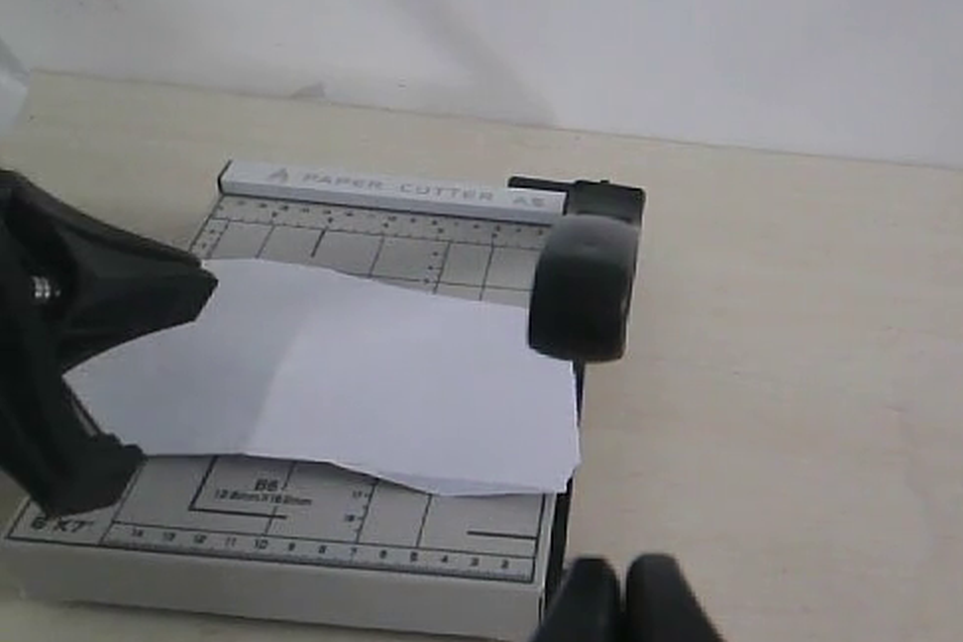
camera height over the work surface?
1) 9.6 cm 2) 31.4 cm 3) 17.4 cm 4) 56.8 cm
2
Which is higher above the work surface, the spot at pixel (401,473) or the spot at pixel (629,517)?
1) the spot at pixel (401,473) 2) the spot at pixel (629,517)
1
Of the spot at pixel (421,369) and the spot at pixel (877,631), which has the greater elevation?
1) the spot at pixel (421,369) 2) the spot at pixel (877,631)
1
